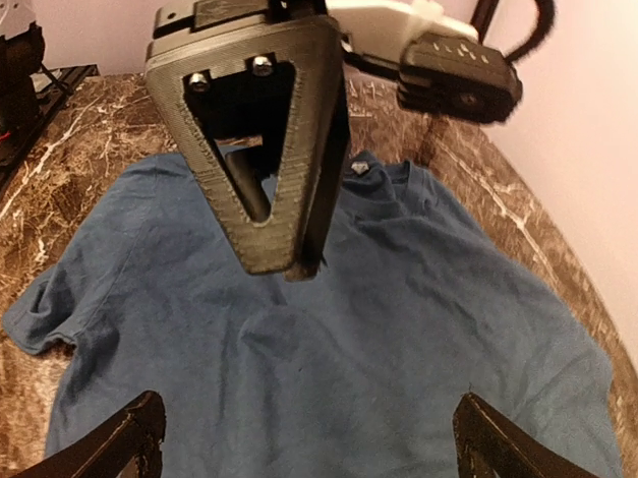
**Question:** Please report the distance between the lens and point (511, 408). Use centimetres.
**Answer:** 22.8 cm, roughly.

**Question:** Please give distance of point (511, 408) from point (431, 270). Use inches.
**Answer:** 5.6 in

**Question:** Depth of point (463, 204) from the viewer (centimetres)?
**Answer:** The camera is 40.1 cm from point (463, 204).

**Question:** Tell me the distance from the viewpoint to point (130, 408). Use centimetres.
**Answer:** It's 7.7 cm away.

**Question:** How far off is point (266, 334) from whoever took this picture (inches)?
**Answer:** Point (266, 334) sits about 9.2 in away.

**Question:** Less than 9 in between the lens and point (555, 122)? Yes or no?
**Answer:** No

